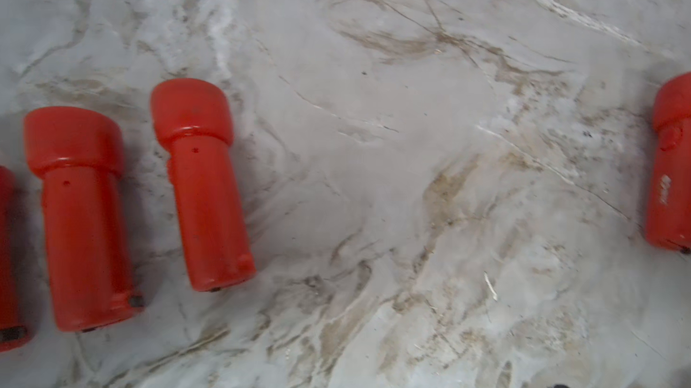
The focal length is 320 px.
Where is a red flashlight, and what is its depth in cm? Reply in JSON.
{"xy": [75, 145], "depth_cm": 18.6}
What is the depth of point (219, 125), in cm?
20.7
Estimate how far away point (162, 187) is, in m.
0.224
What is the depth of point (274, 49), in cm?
25.3
